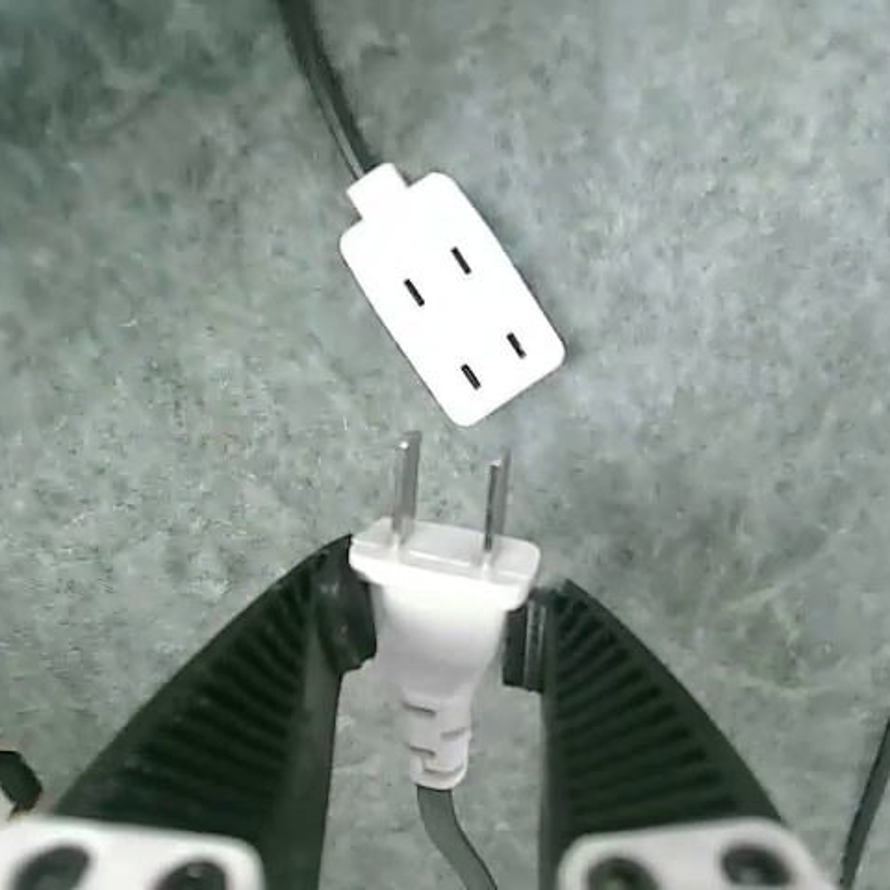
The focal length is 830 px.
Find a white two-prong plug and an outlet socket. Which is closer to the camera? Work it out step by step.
White two-prong plug: at (431, 653), depth: about 12.4 cm
Outlet socket: at (449, 317), depth: about 17.7 cm
Depths: 12.4 < 17.7
Answer: white two-prong plug
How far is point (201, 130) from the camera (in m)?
0.180
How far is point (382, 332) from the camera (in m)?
0.198
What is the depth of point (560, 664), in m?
0.108
